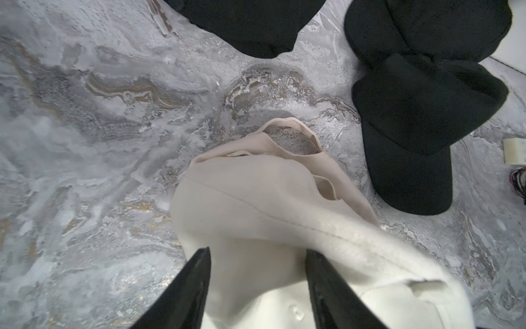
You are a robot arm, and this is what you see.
<question>How far should the end effector advance along its axis to be level with the black brim seen at (411, 179)?</question>
<answer>15.5 centimetres.</answer>
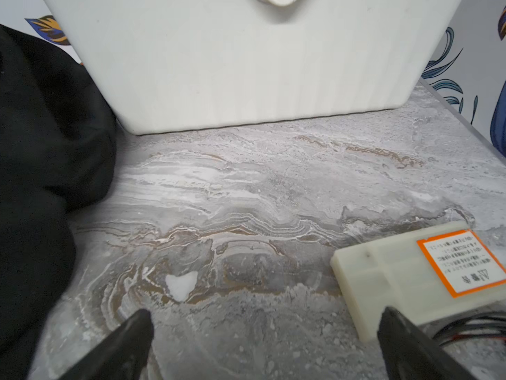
<question>How far should the end effector advance along its axis to be level with the small white tag?</question>
<answer>5.0 centimetres.</answer>
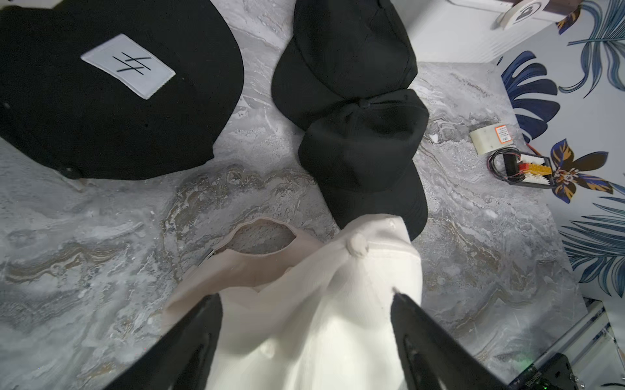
<question>How far should the end effector advance along its axis to be level with the small white tag seen at (120, 57)?</question>
<answer>14.8 centimetres.</answer>
